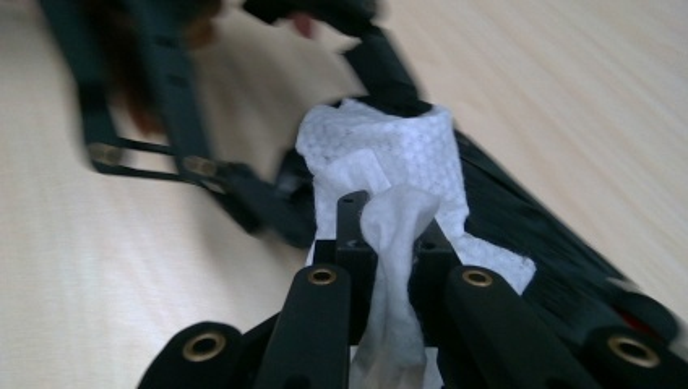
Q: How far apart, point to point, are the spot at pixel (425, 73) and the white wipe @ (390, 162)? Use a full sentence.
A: The actual distance between the spot at pixel (425, 73) and the white wipe @ (390, 162) is close to 5.2 inches.
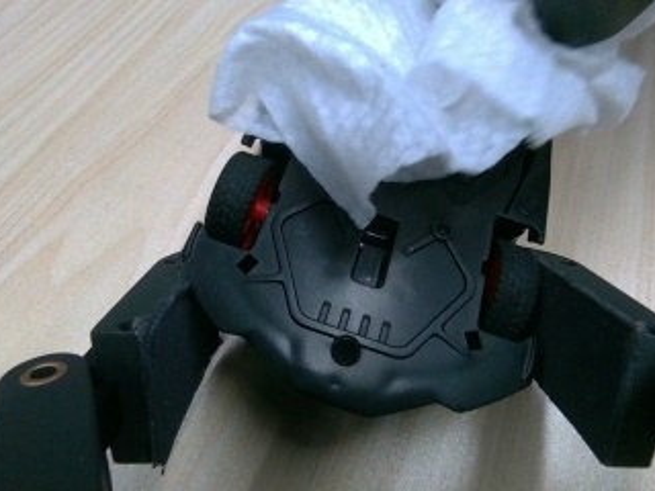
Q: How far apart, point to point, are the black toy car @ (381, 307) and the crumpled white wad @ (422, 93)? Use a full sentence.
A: The actual distance between the black toy car @ (381, 307) and the crumpled white wad @ (422, 93) is close to 1.4 inches.
